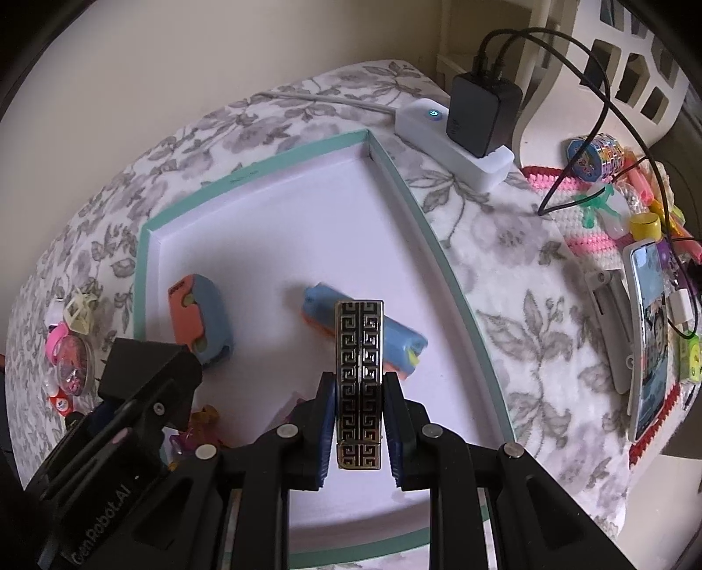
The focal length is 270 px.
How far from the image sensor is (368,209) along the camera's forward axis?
0.196 metres

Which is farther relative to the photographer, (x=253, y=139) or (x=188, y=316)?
(x=253, y=139)

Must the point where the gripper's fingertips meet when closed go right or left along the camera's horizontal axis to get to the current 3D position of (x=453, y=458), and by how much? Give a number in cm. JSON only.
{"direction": "right", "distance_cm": 2.6}

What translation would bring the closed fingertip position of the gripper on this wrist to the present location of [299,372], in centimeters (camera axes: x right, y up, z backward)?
(-3.7, -0.3, -3.6)

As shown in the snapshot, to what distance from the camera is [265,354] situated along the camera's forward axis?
6.68 inches

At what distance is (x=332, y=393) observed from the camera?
102 millimetres

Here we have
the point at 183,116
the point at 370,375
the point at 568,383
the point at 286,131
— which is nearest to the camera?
the point at 370,375

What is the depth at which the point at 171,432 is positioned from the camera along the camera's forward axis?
15.3 cm

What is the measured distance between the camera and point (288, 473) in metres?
0.063

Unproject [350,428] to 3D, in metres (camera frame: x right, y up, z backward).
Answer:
(-0.002, -0.051, -0.107)

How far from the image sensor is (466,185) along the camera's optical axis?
0.657ft

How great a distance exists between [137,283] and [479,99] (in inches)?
11.58

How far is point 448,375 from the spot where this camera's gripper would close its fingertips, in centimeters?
6.2

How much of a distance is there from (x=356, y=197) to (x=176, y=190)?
0.694ft

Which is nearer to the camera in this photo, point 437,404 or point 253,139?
point 437,404

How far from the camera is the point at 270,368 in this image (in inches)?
6.57

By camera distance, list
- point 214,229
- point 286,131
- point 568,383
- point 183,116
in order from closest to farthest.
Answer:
point 568,383 → point 214,229 → point 286,131 → point 183,116

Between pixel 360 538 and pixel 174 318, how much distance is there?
195 mm

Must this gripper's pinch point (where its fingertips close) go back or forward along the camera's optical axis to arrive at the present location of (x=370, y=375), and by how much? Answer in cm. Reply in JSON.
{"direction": "back", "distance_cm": 1.8}

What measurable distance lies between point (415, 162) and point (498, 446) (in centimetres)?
23.2

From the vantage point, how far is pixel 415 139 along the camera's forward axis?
8.31 inches

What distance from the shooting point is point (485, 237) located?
0.604ft

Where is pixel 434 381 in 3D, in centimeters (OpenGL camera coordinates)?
(4.8, -4.4, -15.6)

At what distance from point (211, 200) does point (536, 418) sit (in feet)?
1.016

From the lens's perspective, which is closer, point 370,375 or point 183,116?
point 370,375

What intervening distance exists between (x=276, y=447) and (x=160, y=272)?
217 millimetres

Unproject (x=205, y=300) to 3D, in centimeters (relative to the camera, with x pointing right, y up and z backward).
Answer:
(-10.4, 0.6, -16.7)
